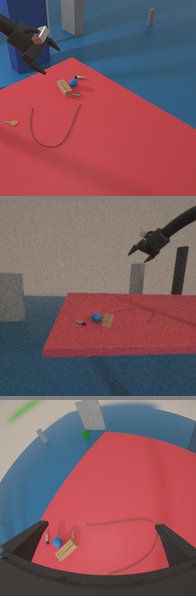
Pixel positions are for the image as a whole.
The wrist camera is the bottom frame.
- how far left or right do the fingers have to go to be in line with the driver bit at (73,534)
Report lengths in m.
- 0.106 meters left
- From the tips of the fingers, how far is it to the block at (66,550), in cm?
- 30.6 centimeters
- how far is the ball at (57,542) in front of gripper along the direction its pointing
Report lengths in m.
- 0.160 meters
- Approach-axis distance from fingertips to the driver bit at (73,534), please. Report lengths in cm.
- 19.9 centimeters
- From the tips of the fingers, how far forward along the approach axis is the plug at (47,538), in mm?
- 188 millimeters
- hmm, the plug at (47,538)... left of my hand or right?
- left
